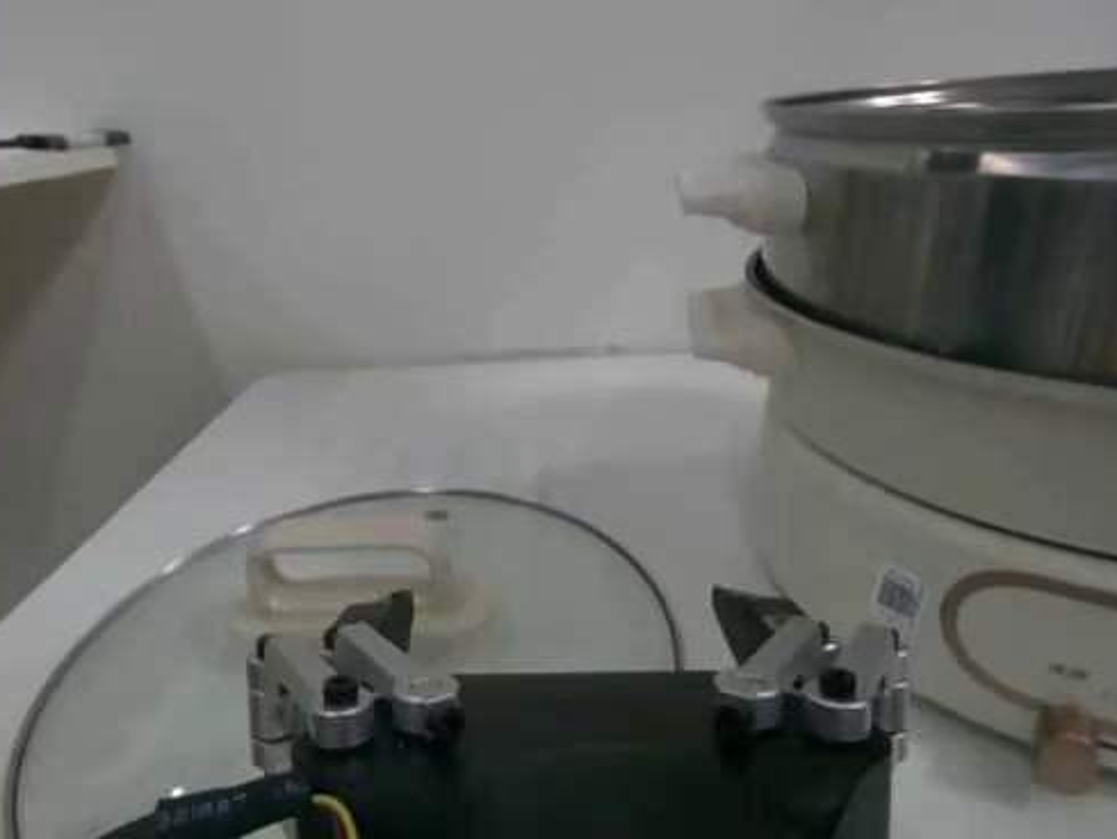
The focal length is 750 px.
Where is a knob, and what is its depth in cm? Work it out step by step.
Pixel: (1065, 744)
Edge pixels: (1065, 707), (1065, 794)
Span in pixels = 794 - 707 = 87 px
Real span ≈ 2.8 cm
Distance from the camera = focal length · real span / span in pixels = 750 · 2.8 / 87 = 24.1 cm
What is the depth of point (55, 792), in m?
0.291
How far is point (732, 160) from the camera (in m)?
0.321
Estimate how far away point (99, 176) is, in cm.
66.2
